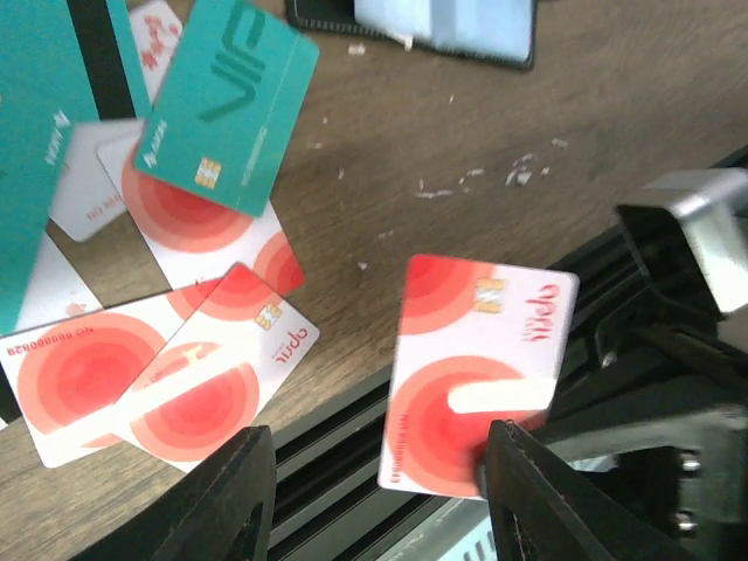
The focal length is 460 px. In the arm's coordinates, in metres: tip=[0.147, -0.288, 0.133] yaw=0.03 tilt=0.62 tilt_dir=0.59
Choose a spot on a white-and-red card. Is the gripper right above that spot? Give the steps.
White-and-red card: pixel (482, 324)
Spot straight below the gripper: (232, 335)
Error right in the image ≈ 0.057 m
Error up in the image ≈ 0.015 m
Image right, in the arm's axes = (cos(yaw), sin(yaw)) = (cos(0.03), sin(0.03)) = (1.000, 0.030)
Image up, in the arm's axes = (-sin(yaw), cos(yaw)) = (-0.030, 1.000)
Move = error right × image right + error up × image up = 0.057 × (1.000, 0.030) + 0.015 × (-0.030, 1.000) = (0.057, 0.017) m
New position = tip + move = (0.147, -0.288) + (0.057, 0.017) = (0.204, -0.271) m
Distance to move = √(0.057² + 0.017²) = 0.059 m
Lined up (within 0.02 m)? 0.059 ≥ 0.02, so no
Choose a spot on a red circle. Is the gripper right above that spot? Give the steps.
Red circle: pixel (178, 219)
Spot straight below the gripper: (232, 335)
Error right in the image ≈ -0.019 m
Error up in the image ≈ 0.052 m
Image right, in the arm's axes = (cos(yaw), sin(yaw)) = (cos(0.03), sin(0.03)) = (1.000, 0.030)
Image up, in the arm's axes = (-sin(yaw), cos(yaw)) = (-0.030, 1.000)
Move = error right × image right + error up × image up = -0.019 × (1.000, 0.030) + 0.052 × (-0.030, 1.000) = (-0.021, 0.051) m
New position = tip + move = (0.147, -0.288) + (-0.021, 0.051) = (0.126, -0.237) m
Distance to move = √((-0.021)² + 0.051²) = 0.055 m
Lined up (within 0.02 m)? 0.055 ≥ 0.02, so no
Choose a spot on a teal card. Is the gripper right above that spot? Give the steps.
Teal card: pixel (216, 137)
Spot straight below the gripper: (232, 335)
Error right in the image ≈ -0.002 m
Error up in the image ≈ 0.085 m
Image right, in the arm's axes = (cos(yaw), sin(yaw)) = (cos(0.03), sin(0.03)) = (1.000, 0.030)
Image up, in the arm's axes = (-sin(yaw), cos(yaw)) = (-0.030, 1.000)
Move = error right × image right + error up × image up = -0.002 × (1.000, 0.030) + 0.085 × (-0.030, 1.000) = (-0.005, 0.085) m
New position = tip + move = (0.147, -0.288) + (-0.005, 0.085) = (0.142, -0.203) m
Distance to move = √((-0.005)² + 0.085²) = 0.085 m
Lined up (within 0.02 m)? 0.085 ≥ 0.02, so no
